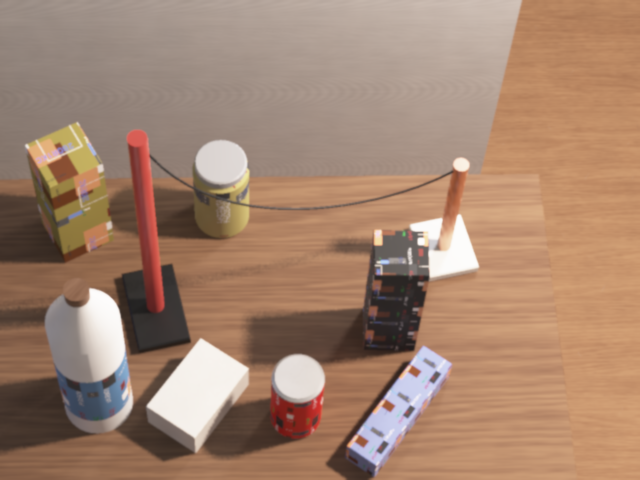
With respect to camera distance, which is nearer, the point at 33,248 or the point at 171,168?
the point at 33,248

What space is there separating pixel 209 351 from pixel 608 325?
44.56 inches

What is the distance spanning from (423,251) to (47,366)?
1.734 feet

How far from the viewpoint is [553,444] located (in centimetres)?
204.0

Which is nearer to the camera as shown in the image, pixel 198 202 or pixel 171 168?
pixel 198 202

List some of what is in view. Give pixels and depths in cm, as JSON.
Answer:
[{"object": "box", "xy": [398, 411], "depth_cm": 201.1}]

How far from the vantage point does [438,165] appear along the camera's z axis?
2.829m

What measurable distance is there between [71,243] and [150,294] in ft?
0.475

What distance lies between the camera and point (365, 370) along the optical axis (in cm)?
208.3

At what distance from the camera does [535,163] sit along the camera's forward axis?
3.108m

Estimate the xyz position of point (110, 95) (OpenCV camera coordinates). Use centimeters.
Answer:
(-34.9, -24.1, 260.4)

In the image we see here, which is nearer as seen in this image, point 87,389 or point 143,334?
point 87,389

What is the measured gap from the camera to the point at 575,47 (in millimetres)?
3257

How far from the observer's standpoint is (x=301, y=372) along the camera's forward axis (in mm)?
1943

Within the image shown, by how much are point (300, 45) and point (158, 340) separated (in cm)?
64.4

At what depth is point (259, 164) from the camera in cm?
280.4

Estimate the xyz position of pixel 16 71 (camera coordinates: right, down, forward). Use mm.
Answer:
(-492, -273, 2536)

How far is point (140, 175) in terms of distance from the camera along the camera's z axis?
180.0 centimetres
